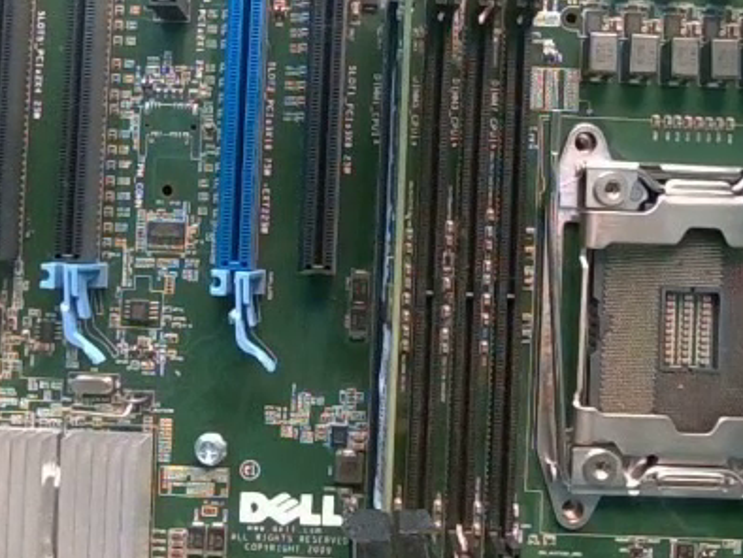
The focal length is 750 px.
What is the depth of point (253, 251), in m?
0.186
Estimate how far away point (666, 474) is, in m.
0.186
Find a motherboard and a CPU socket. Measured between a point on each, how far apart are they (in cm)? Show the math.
Motherboard: pixel (287, 161), depth ~ 19.3 cm
CPU socket: pixel (689, 361), depth ~ 18.9 cm
Gap in the image plane ~ 11.5 cm
Depth gap = 19.3 - 18.9 = 0.4 cm
Total distance = sqrt(gap in the image plane**2 + depth gap**2) = sqrt(11.5**2 + 0.4**2) = 11.5 cm
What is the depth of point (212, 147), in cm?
19.2
